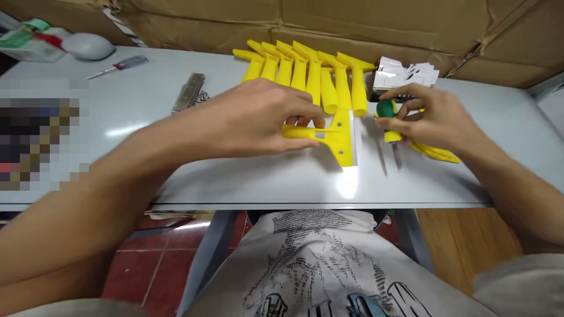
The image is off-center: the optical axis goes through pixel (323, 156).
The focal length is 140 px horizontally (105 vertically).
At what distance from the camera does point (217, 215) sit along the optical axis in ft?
1.116

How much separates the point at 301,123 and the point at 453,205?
30.2 centimetres

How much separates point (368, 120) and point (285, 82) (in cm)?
17.6

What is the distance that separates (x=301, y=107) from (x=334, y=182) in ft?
0.497

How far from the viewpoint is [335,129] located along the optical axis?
182 millimetres

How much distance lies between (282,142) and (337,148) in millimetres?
75

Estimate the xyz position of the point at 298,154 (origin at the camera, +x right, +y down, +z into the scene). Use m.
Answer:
(-0.040, -0.005, 0.225)

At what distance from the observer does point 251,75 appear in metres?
0.259

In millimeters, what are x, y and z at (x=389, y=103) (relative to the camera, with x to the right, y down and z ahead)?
(104, -111, 221)

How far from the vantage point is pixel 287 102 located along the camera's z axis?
4.27 inches

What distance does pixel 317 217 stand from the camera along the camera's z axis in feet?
1.228

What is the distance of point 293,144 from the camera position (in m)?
0.146

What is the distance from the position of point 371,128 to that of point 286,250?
1.216 ft

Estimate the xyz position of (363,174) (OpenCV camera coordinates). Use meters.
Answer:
(0.066, 0.037, 0.229)

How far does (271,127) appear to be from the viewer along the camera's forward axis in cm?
11.5

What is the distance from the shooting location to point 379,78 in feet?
0.862

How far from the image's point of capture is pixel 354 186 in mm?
223
